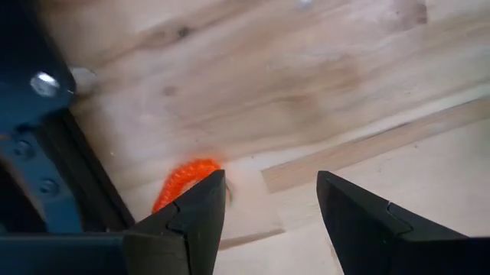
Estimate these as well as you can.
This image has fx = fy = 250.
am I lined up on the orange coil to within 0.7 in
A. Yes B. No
B
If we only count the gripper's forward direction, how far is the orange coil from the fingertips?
0.9 in.
